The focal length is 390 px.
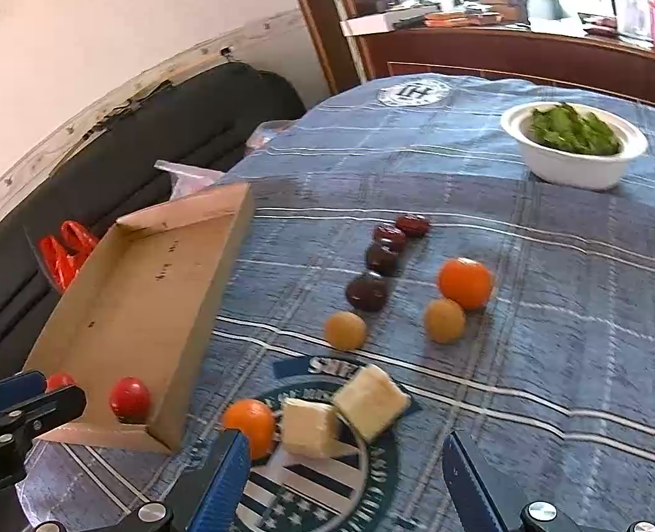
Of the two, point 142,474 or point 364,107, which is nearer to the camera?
point 142,474

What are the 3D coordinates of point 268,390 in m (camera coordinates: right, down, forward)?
(-0.039, 0.081, 0.241)

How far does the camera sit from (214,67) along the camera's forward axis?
1262 millimetres

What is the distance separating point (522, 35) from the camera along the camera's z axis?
0.665 meters

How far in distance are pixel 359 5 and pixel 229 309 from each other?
120.4 cm

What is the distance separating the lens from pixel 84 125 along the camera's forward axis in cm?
115.2

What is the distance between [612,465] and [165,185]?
1276mm

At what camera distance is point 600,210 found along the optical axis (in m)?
0.273

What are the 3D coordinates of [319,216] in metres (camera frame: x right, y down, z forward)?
(-0.009, -0.051, 0.391)

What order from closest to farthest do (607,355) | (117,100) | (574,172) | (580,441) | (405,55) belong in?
(580,441)
(607,355)
(574,172)
(405,55)
(117,100)

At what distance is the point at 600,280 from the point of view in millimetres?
226

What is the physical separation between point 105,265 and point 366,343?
36.8 centimetres

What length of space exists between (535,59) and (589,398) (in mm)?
809

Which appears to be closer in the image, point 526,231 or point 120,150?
point 526,231

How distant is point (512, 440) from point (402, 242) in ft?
0.571

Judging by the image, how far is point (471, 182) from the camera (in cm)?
33.9

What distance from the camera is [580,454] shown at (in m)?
0.145

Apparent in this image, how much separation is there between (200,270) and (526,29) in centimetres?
84.4

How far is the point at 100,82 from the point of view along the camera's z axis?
1139mm

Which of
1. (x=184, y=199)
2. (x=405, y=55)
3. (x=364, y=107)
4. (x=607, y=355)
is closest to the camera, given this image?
(x=607, y=355)

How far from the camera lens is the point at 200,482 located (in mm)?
77

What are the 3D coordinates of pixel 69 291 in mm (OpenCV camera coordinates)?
(-296, 16, 372)

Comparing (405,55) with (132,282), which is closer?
(132,282)
